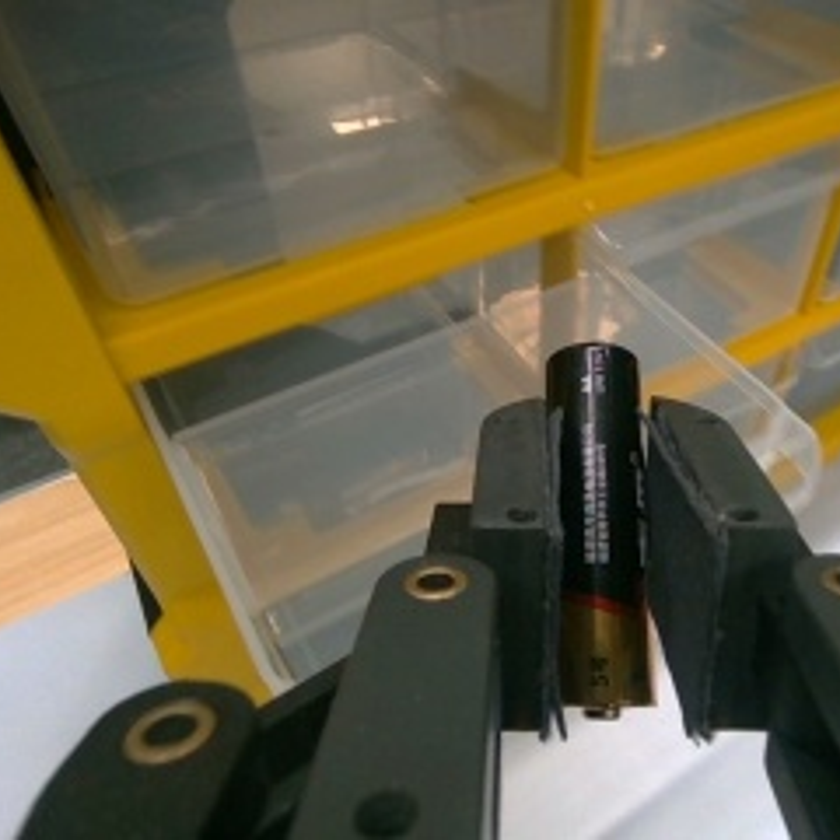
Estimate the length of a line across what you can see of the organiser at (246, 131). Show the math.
Actual span ≈ 11.3 cm
Edges: (29, 150), (554, 150)
Span in pixels = 554 − 29 = 525 px
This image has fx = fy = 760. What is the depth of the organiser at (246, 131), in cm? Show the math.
Distance from the camera = focal length × actual span ÷ span in pixels = 760 × 11.3 ÷ 525 = 16.4 cm
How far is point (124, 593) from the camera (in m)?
0.351
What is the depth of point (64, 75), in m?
0.127
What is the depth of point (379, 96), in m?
0.160
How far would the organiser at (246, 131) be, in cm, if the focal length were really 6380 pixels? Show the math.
Distance from the camera = focal length × actual span ÷ span in pixels = 6380 × 11.3 ÷ 525 = 137.3 cm
